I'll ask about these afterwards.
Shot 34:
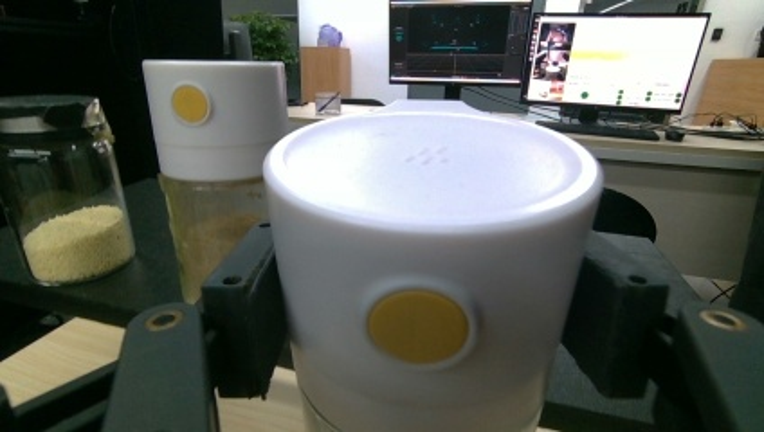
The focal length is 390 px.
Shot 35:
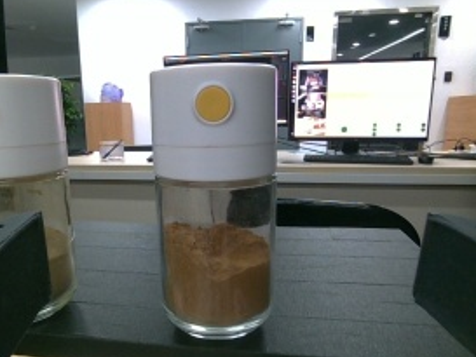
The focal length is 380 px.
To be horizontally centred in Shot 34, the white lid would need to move right.
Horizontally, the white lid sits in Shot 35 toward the left.
